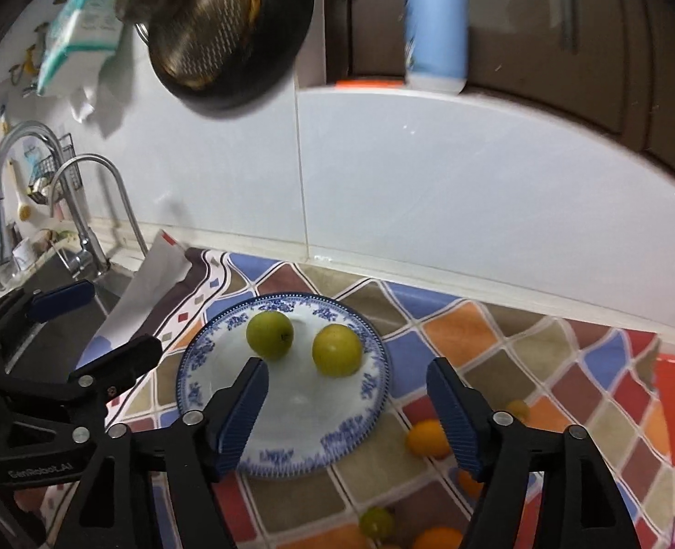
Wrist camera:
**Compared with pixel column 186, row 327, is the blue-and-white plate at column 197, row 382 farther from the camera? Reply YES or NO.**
NO

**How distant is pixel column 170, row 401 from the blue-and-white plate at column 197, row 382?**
approx. 40 millimeters

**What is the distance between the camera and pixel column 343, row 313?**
approx. 324 millimeters

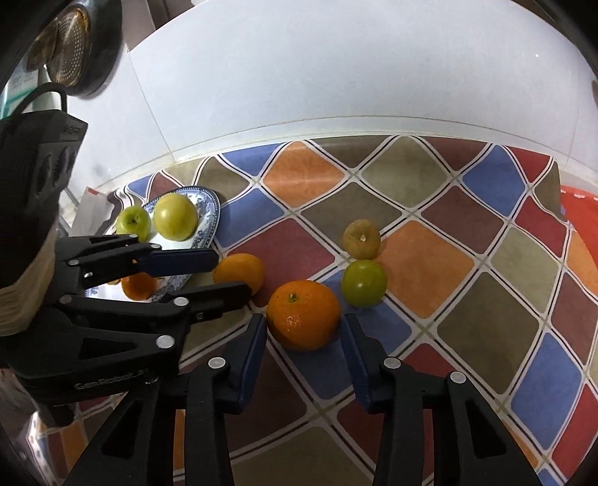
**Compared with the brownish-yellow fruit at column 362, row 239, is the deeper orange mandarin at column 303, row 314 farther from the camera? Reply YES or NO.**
NO

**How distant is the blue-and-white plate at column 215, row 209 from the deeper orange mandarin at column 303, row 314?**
approx. 166 millimeters

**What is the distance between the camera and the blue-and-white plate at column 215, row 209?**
approx. 226 millimeters

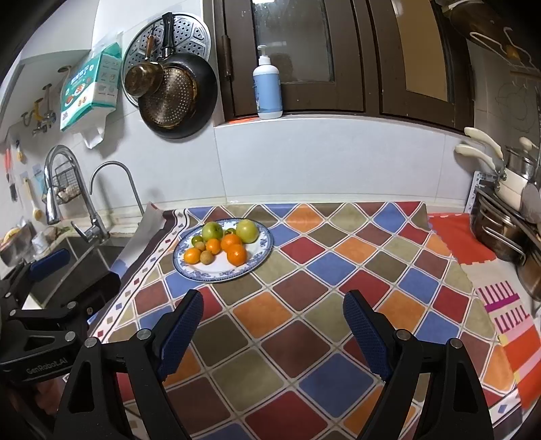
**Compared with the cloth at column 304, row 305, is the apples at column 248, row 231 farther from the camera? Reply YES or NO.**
YES

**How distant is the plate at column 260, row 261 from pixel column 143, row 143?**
approx. 469 millimeters

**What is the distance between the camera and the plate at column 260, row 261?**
approx. 383 millimeters

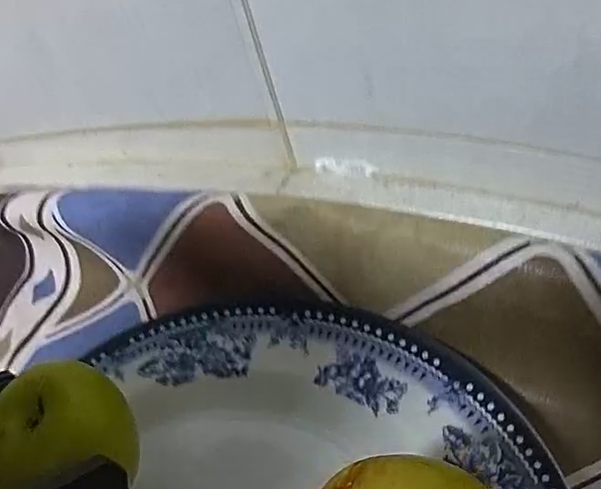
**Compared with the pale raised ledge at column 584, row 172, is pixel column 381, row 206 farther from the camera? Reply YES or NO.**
YES

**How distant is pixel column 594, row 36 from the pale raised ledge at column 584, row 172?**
approx. 42 millimeters

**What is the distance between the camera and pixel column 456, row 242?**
approx. 151 millimeters

